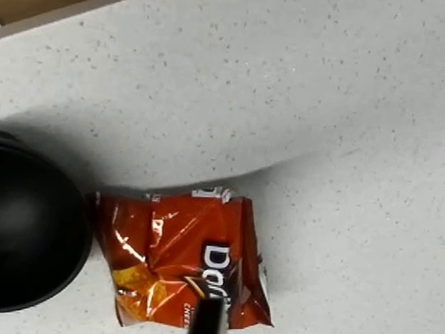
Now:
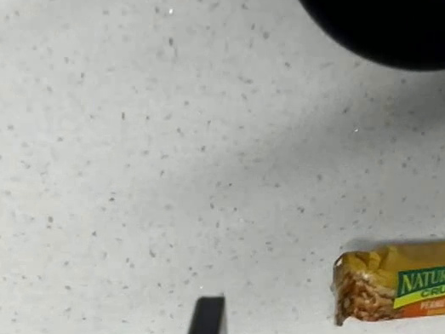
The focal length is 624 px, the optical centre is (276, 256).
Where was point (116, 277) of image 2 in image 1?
out of view
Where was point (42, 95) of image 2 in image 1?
out of view
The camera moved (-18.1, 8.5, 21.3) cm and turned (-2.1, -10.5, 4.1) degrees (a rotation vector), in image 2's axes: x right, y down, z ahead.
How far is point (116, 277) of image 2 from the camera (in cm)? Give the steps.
Match in image 1: out of view, so can't triangulate
Depth ≈ 33.4 cm
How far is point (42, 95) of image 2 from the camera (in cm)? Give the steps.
Match in image 1: out of view, so can't triangulate
Depth ≈ 27.6 cm
